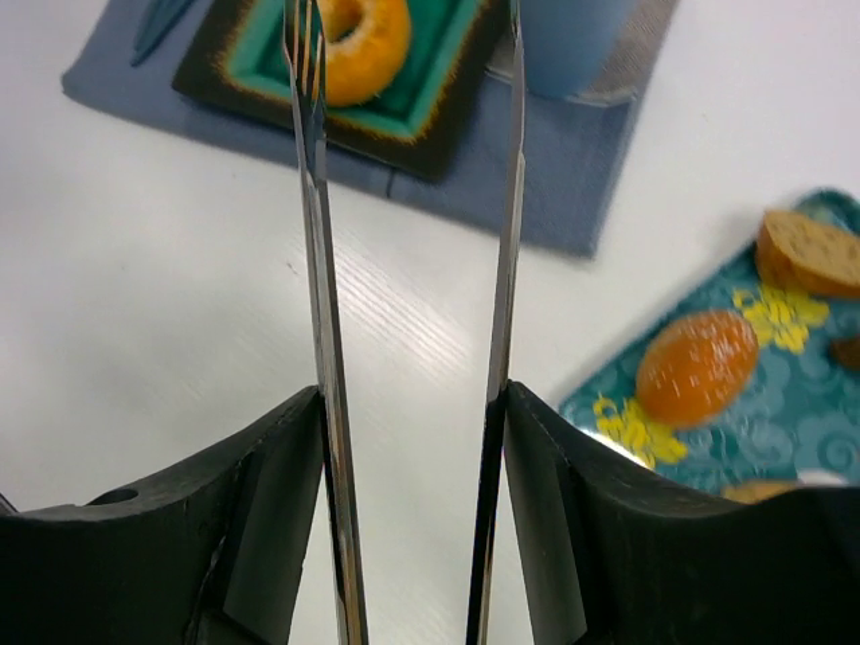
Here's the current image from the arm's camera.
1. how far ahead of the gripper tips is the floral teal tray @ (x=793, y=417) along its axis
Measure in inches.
3.4 inches
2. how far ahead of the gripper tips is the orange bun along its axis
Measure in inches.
3.7 inches
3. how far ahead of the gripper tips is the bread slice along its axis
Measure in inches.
5.9 inches
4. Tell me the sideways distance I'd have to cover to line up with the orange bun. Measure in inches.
6.1 inches right
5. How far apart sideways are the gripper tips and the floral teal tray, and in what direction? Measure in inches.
9.2 inches right
